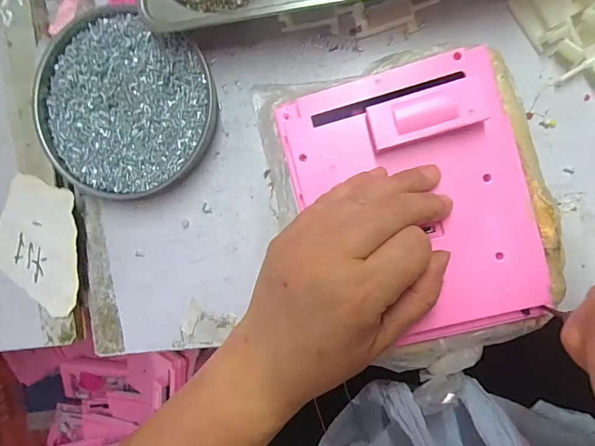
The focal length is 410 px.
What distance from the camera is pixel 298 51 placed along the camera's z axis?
0.301 meters

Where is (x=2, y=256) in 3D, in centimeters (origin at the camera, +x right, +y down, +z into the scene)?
(-23.1, 2.7, 31.9)

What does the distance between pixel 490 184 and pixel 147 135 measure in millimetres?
241

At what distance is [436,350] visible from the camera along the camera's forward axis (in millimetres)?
255

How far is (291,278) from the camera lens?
0.637ft

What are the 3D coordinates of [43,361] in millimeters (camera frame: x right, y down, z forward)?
(-646, 352, 1037)

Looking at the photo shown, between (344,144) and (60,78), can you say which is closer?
(344,144)

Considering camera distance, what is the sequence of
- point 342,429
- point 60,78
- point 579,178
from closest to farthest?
point 579,178
point 60,78
point 342,429

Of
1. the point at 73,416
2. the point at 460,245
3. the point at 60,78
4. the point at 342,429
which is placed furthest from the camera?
the point at 73,416

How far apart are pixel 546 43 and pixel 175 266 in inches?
11.96

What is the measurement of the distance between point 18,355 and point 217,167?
3.193 feet

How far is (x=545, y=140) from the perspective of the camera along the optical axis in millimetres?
274

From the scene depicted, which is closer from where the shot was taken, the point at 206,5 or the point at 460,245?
the point at 460,245

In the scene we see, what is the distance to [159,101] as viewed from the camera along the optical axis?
1.005 ft

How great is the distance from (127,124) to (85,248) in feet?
0.344

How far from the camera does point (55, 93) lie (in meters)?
0.312

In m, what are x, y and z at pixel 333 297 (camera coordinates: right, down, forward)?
(0.016, 0.033, 0.181)

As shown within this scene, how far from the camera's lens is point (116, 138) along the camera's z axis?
0.312 meters

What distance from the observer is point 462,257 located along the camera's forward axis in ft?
0.763

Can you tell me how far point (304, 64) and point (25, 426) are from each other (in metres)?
1.272

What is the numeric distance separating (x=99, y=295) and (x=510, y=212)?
0.304 metres

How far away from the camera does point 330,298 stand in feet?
0.595

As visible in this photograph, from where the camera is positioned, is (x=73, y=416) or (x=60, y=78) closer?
(x=60, y=78)
